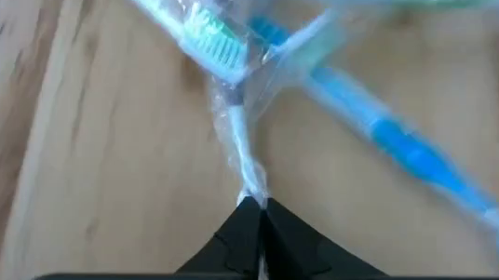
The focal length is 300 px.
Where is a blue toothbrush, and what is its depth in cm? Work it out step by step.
Position in the image: (343, 97)
Edge pixels: (414, 175), (436, 148)
Apparent size = sqrt((436 - 414)**2 + (175 - 148)**2) = 35 px
Physical size ~ 1.4 cm
Distance = focal length * physical size / apparent size = 300 * 1.4 / 35 = 12.0 cm
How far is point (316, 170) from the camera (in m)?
0.130
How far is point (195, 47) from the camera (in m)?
0.126
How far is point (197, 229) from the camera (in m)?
0.117
